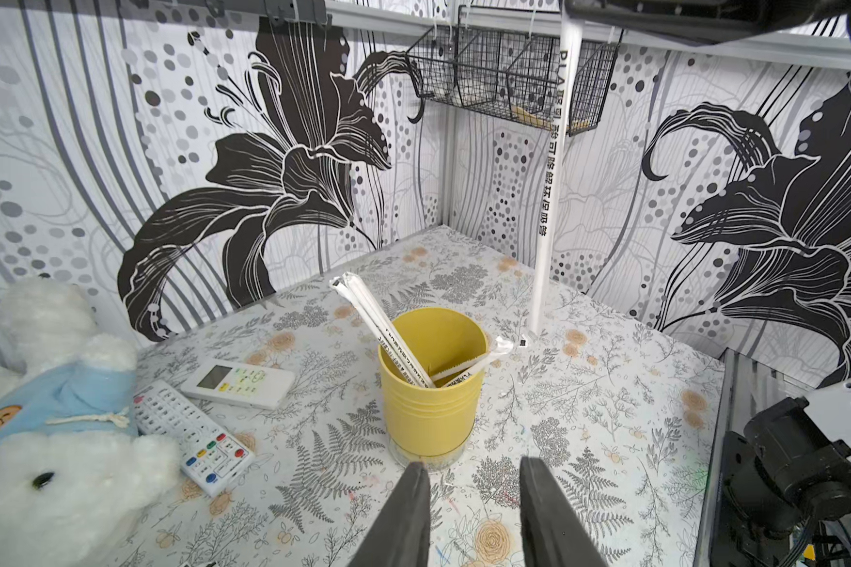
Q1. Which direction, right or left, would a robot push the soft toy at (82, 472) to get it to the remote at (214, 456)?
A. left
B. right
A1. B

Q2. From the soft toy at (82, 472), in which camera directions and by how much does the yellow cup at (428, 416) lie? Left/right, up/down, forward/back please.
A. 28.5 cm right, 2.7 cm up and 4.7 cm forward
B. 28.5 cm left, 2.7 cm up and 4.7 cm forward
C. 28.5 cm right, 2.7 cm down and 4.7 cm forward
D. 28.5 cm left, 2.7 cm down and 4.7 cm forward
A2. A

